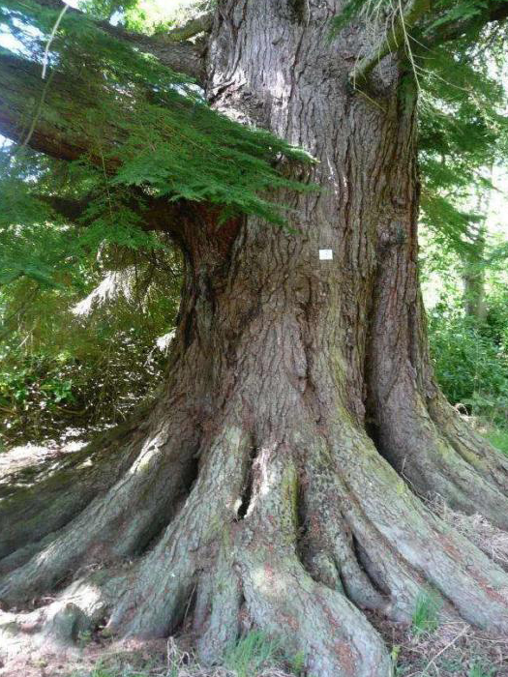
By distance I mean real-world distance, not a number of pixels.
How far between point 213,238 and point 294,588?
2.33 metres

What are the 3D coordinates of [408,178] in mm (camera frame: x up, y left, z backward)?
(1294, -1251, -4500)

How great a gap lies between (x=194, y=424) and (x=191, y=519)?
92 cm

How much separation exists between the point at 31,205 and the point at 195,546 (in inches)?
79.6

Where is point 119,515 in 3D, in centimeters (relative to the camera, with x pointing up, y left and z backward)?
(-113, 86, -370)

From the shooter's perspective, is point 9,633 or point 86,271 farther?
point 86,271

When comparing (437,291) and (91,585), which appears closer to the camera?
(91,585)

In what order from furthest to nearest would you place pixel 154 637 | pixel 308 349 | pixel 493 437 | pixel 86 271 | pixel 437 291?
pixel 437 291 → pixel 493 437 → pixel 86 271 → pixel 308 349 → pixel 154 637

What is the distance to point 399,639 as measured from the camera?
2.84 metres

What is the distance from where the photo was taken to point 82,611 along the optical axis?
3024mm

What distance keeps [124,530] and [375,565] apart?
1.57 m

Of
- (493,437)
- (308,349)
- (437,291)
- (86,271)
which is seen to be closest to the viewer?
(308,349)

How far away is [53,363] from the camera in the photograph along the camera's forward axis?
279 inches

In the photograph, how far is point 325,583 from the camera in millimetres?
3087

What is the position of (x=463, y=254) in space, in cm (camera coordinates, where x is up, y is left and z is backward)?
(87, -218, -578)

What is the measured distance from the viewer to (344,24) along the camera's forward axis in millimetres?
3805

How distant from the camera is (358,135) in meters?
4.19

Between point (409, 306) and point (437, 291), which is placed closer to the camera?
point (409, 306)

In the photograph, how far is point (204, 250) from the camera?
13.5 feet

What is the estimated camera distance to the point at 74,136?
3243 mm

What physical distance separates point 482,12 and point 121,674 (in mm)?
4226

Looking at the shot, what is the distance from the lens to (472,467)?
4.27 m

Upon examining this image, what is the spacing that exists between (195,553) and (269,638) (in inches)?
24.6
